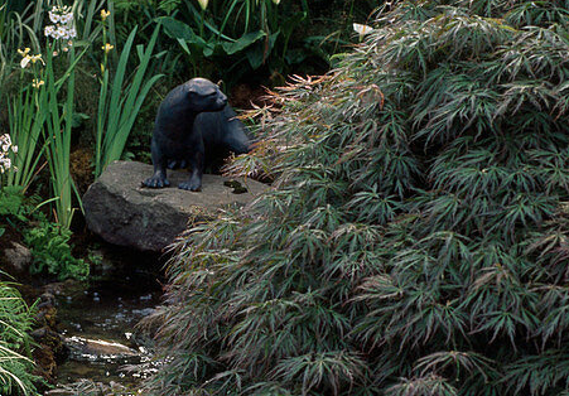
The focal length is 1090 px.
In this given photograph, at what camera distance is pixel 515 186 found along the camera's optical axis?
3.06m

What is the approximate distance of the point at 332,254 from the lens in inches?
123

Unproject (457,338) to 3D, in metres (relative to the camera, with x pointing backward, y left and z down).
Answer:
(-2.93, -0.45, 0.37)

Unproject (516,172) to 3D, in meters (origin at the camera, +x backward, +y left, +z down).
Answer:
(-3.05, -0.61, -0.07)

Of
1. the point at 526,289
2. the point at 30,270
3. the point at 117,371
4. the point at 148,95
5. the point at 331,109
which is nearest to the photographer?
the point at 526,289

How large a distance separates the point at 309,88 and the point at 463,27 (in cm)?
73

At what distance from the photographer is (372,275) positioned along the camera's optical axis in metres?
3.02

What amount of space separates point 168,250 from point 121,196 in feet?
8.17

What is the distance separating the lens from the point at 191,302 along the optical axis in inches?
137

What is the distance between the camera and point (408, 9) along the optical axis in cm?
359

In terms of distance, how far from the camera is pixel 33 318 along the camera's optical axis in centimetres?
522

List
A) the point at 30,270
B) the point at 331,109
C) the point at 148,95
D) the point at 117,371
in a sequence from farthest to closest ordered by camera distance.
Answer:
the point at 148,95 → the point at 30,270 → the point at 117,371 → the point at 331,109

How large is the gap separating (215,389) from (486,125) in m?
1.08

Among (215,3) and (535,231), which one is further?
(215,3)

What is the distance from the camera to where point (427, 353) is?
2.93 meters

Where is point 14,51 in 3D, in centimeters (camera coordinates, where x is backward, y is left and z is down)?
(-697, 175, -96)

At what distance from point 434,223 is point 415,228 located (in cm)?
6

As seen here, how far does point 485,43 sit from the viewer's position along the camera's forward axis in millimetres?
3207

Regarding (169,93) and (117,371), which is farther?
(169,93)

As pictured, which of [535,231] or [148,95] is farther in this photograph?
[148,95]

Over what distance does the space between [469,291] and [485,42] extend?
30.1 inches

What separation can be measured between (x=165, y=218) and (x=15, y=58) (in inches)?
65.4

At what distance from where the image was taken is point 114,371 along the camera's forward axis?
5.01 metres
